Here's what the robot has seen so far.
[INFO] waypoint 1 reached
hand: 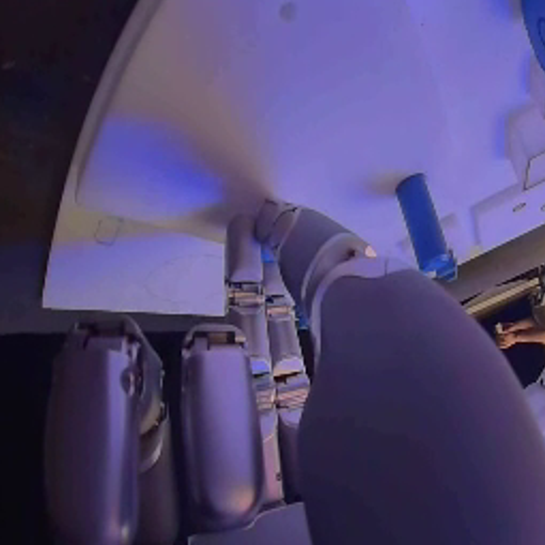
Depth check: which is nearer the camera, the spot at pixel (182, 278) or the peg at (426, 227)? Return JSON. {"answer": "peg at (426, 227)"}
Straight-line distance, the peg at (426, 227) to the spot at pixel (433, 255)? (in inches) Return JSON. {"answer_in": 0.4}
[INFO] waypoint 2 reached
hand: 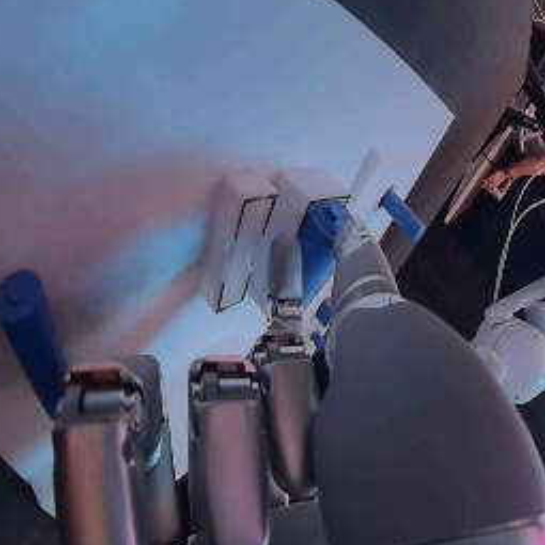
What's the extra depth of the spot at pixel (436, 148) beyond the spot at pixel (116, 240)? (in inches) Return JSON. {"answer_in": 8.0}
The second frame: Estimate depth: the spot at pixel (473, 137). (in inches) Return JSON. {"answer_in": 15.9}
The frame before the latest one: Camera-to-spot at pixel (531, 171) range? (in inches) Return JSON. {"answer_in": 4.7}
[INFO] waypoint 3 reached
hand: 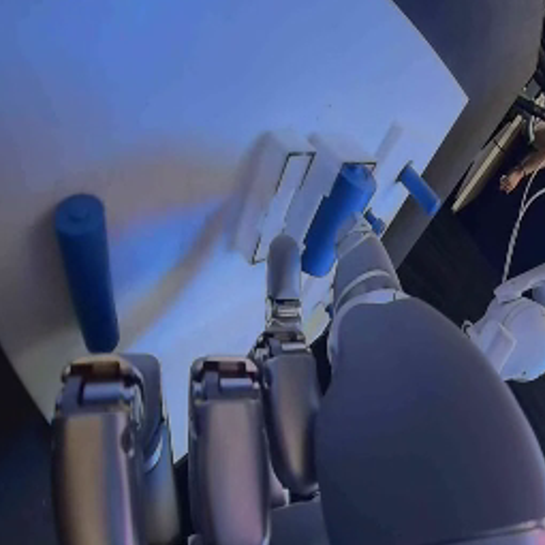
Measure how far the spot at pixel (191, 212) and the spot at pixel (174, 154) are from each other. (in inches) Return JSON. {"answer_in": 1.0}
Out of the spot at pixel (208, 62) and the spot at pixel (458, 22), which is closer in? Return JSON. {"answer": "spot at pixel (208, 62)"}
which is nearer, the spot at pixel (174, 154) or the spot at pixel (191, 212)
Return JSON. {"answer": "spot at pixel (174, 154)"}
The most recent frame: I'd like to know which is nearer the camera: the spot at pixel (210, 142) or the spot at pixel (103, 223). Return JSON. {"answer": "spot at pixel (103, 223)"}
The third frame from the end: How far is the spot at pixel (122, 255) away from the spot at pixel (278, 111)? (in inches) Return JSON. {"answer_in": 4.3}
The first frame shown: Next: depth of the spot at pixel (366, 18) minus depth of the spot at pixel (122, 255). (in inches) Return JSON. {"answer_in": -3.1}
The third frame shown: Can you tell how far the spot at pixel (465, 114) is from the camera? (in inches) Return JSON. {"answer_in": 11.4}
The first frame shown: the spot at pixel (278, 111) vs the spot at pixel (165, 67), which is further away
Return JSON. {"answer": "spot at pixel (278, 111)"}
